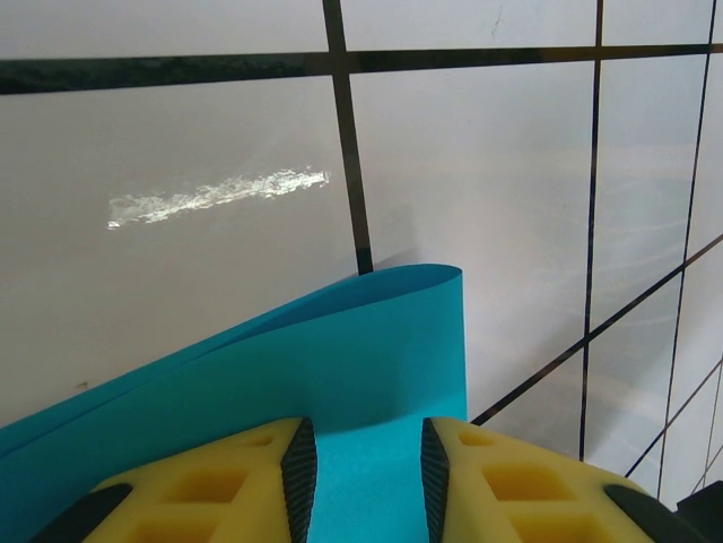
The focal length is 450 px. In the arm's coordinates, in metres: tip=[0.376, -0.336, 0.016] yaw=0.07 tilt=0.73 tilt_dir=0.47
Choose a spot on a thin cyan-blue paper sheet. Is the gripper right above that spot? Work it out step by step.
Thin cyan-blue paper sheet: at (363, 356)
Where the gripper would land: (354, 429)
Gap right in the image ≈ 0.001 m
Gap up in the image ≈ 0.016 m
Image right, in the arm's axes = (cos(yaw), sin(yaw)) = (cos(0.07), sin(0.07)) = (0.998, 0.070)
Image up, in the arm's axes = (-sin(yaw), cos(yaw)) = (-0.070, 0.998)
Move = gap right × image right + gap up × image up = 0.001 × (0.998, 0.070) + 0.016 × (-0.070, 0.998) = (0.000, 0.016) m
Goal = tip + move = (0.376, -0.336) + (0.000, 0.016) = (0.376, -0.320) m
Distance to move = √(0.000² + 0.016²) = 0.016 m
Lined up (within 0.02 m)? 0.016 < 0.02, so yes
